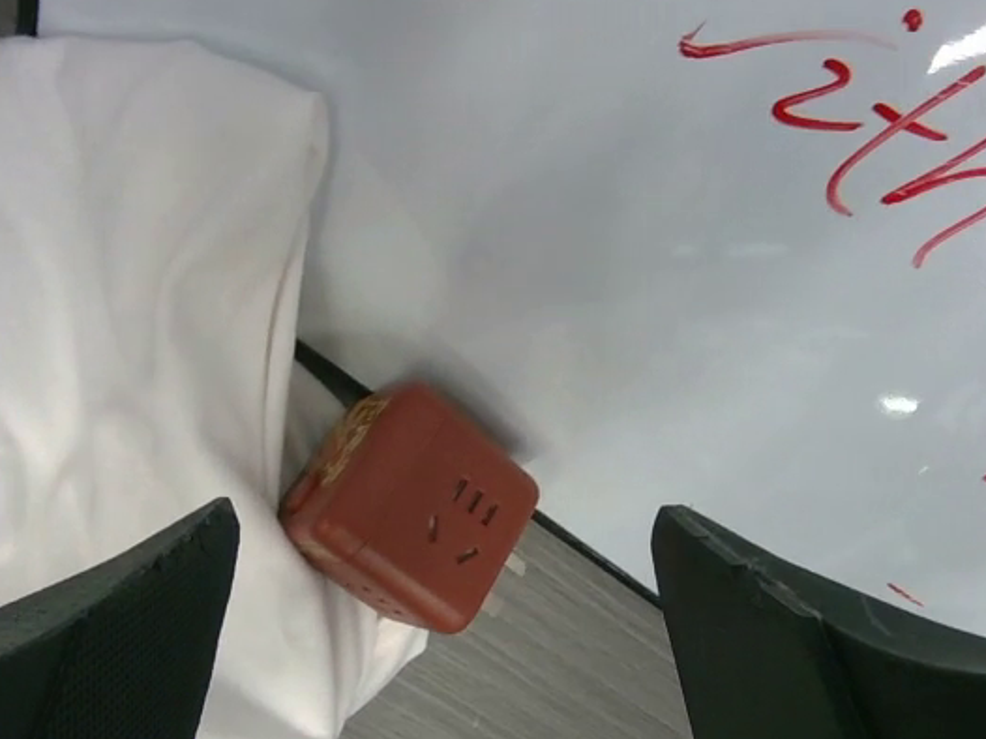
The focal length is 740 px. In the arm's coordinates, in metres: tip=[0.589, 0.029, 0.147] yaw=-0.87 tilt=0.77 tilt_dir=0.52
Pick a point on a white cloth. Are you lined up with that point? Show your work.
White cloth: pixel (89, 205)
Spot straight below the gripper: (411, 460)
Gap right in the picture ≈ -0.090 m
Gap up in the picture ≈ 0.073 m
Picture right, in the arm's axes = (cos(yaw), sin(yaw)) = (cos(-0.87), sin(-0.87)) = (0.645, -0.764)
Picture up, in the arm's axes = (-sin(yaw), cos(yaw)) = (0.764, 0.645)
Move = gap right × picture right + gap up × picture up = -0.090 × (0.645, -0.764) + 0.073 × (0.764, 0.645) = (-0.002, 0.116) m
Target = tip + move = (0.589, 0.029) + (-0.002, 0.116) = (0.587, 0.145) m
Length of the move = √((-0.002)² + 0.116²) = 0.116 m
Lined up (within 0.02 m)? 0.116 ≥ 0.02, so no
